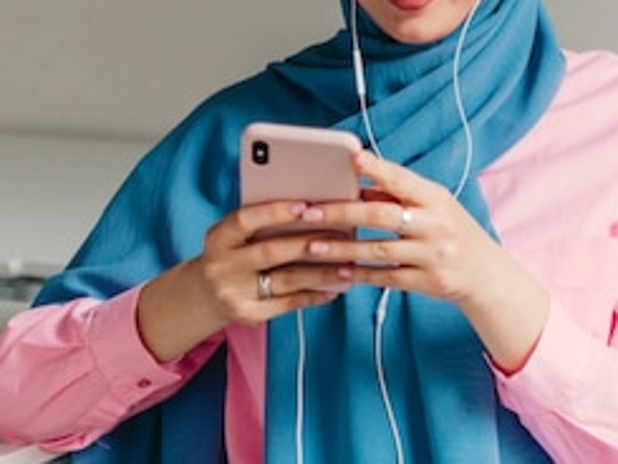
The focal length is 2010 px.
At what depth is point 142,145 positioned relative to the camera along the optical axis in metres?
3.24

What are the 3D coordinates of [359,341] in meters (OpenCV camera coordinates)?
(0.04, 0.09, 1.68)

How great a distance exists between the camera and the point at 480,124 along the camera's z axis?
1.72 m

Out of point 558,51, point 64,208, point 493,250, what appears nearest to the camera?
point 493,250

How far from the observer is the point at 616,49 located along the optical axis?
286 cm

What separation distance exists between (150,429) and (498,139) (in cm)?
40

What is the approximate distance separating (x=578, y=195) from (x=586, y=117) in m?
0.08

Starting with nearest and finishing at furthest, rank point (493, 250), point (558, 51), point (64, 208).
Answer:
point (493, 250) < point (558, 51) < point (64, 208)

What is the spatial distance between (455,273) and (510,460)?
0.23 m

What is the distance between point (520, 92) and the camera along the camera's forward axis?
1748 millimetres

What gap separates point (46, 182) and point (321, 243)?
1445mm

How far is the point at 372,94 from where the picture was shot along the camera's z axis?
1.76 m

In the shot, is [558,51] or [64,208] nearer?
[558,51]

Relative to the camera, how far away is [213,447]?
5.82 feet

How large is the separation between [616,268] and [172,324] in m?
0.36

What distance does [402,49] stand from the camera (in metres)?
1.75

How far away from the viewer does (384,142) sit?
67.9 inches

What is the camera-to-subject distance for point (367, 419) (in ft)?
5.44

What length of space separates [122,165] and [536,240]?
1437mm

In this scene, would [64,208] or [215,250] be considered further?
[64,208]

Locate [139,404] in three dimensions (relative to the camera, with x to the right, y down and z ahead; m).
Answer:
(-0.14, 0.15, 1.72)

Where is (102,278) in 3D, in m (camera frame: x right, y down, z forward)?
(-0.18, 0.04, 1.78)

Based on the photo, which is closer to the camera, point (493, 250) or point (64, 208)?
point (493, 250)
